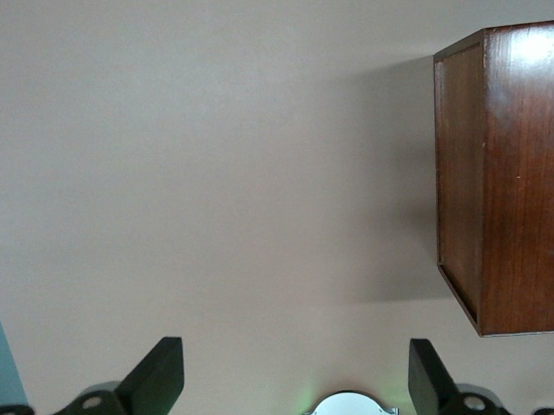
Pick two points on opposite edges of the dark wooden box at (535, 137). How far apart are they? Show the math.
Actual size ≈ 34.3 cm
Edge pixels: (533, 24), (539, 330)
Apparent size = √((539 − 533)² + (330 − 24)²) = 306 px
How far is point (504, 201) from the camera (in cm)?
42.2
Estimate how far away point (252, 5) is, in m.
0.577
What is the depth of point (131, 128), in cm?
63.5
